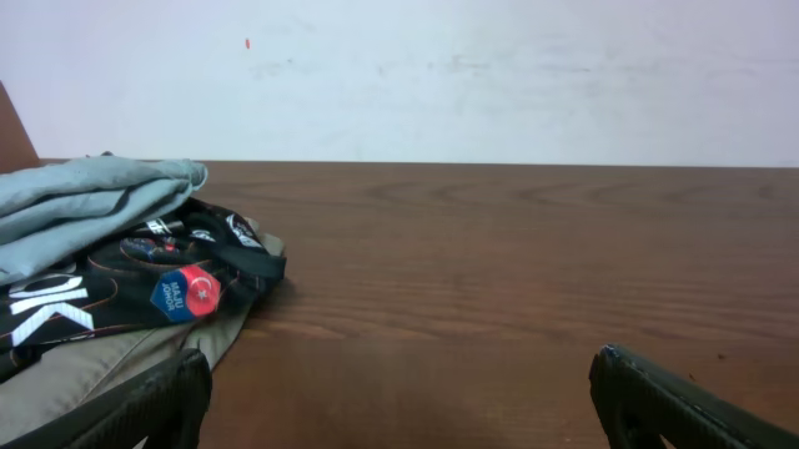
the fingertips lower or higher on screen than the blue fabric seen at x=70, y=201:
lower
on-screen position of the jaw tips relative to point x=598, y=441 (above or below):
above
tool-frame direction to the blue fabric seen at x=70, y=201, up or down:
down
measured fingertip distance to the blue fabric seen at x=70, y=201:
26.0 cm
